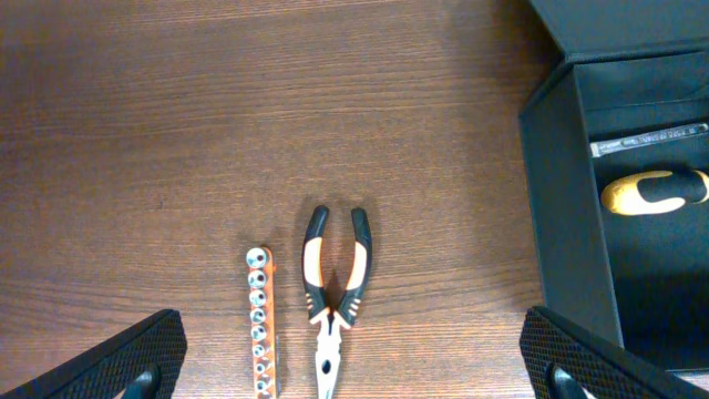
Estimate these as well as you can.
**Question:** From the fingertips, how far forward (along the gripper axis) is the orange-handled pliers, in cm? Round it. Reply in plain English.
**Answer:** The orange-handled pliers: 13 centimeters.

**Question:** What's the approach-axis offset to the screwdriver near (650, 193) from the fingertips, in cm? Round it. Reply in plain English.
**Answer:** The screwdriver near (650, 193): 16 centimeters.

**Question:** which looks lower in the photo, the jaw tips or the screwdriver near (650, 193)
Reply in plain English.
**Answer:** In the photo, the jaw tips appear lower than the screwdriver near (650, 193).

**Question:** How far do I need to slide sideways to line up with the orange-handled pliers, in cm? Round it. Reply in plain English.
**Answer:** It's 1 centimeter left.

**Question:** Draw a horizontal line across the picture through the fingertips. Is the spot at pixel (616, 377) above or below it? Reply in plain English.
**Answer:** In the picture, the spot at pixel (616, 377) is below the fingertips.

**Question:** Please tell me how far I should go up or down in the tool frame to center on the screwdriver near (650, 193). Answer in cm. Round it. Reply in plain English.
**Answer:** Shift 3 centimeters down.

